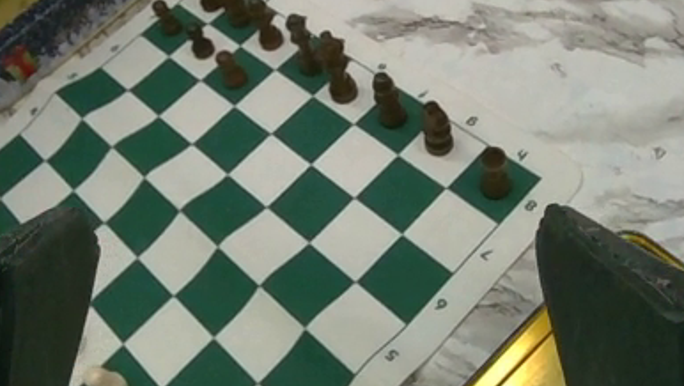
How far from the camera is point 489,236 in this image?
41.6 cm

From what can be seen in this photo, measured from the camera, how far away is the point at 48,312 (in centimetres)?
12.9

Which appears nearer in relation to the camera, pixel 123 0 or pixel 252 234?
pixel 252 234

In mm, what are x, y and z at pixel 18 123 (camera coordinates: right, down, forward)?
(-226, -49, 533)

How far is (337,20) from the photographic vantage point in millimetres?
520

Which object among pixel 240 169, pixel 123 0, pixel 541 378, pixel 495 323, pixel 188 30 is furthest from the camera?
pixel 123 0

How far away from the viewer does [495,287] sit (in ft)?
1.32

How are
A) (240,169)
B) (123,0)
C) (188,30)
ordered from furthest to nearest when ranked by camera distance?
(123,0), (188,30), (240,169)

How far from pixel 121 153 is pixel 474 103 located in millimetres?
227

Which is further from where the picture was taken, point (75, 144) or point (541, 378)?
point (75, 144)

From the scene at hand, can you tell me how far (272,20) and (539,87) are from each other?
6.99 inches

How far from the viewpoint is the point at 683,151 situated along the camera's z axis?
419 mm

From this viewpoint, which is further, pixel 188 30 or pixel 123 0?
pixel 123 0

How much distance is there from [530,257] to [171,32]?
299mm

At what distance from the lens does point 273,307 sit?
42.0 cm

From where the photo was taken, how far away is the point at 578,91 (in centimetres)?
45.3

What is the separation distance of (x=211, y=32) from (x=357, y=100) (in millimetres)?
130

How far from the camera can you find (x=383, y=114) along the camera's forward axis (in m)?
0.46

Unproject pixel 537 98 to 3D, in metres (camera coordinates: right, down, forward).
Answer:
(0.117, -0.057, 0.456)

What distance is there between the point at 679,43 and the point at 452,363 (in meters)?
0.24

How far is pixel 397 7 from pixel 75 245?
1.339 ft

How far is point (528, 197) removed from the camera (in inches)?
16.69

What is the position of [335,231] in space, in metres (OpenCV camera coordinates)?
(-0.003, 0.021, 0.437)
